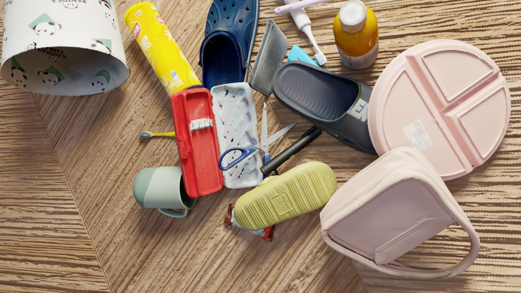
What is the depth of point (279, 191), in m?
0.626
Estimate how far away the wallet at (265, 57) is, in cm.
68.0
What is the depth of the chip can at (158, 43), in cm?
75.9
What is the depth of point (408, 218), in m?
0.539
